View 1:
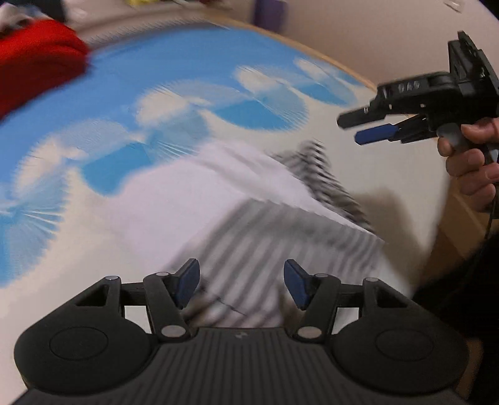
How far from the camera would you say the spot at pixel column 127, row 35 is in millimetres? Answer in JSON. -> {"answer_mm": 830}
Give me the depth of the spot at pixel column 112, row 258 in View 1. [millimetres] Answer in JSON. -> {"answer_mm": 255}
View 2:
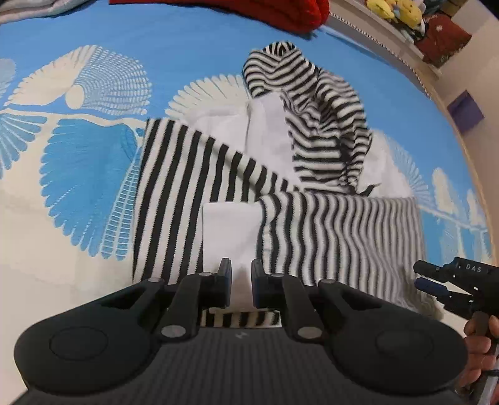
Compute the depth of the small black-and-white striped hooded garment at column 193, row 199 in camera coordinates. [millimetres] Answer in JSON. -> {"answer_mm": 216}
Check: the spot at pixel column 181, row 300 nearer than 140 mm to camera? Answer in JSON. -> {"answer": true}
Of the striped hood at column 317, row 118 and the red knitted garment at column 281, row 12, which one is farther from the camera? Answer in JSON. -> {"answer": "red knitted garment"}
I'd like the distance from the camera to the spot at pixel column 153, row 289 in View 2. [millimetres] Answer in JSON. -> {"answer_mm": 83}
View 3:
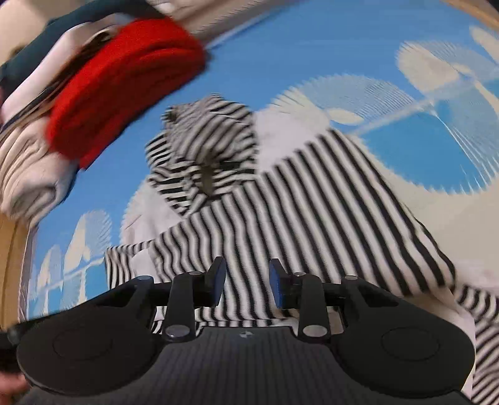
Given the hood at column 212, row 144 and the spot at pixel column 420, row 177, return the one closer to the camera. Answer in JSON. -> {"answer": "spot at pixel column 420, row 177"}
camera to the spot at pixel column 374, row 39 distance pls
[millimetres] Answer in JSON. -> {"answer_mm": 349}
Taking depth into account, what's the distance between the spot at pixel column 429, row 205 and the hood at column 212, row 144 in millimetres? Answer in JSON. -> {"answer_mm": 303}
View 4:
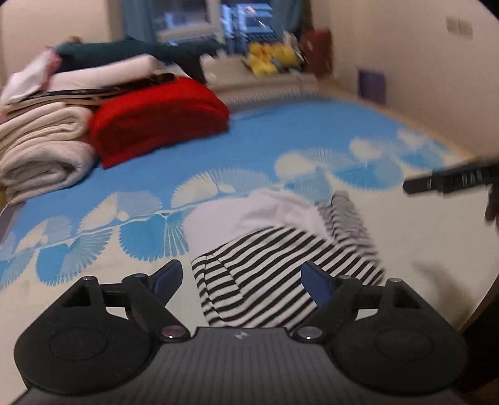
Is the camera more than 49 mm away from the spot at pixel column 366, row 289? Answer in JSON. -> {"answer": true}
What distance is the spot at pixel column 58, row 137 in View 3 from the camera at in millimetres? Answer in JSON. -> {"answer_mm": 528}
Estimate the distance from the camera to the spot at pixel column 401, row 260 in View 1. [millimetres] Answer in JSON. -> {"answer_mm": 328}
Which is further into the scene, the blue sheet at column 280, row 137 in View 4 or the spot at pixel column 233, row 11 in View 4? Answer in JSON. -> {"answer": "spot at pixel column 233, row 11 in View 4"}
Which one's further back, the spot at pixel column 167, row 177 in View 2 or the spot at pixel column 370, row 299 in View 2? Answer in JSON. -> {"answer": "spot at pixel column 167, row 177 in View 2"}
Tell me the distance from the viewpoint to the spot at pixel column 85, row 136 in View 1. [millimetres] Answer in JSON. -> {"answer_mm": 386}
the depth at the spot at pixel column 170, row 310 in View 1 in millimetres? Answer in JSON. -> {"answer_mm": 71}
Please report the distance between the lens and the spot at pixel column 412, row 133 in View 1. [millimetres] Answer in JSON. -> {"answer_mm": 199}
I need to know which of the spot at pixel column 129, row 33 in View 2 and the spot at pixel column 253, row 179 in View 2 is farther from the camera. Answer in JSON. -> {"answer": "spot at pixel column 129, row 33 in View 2"}
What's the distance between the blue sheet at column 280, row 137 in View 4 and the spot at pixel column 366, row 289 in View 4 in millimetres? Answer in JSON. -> {"answer_mm": 846}
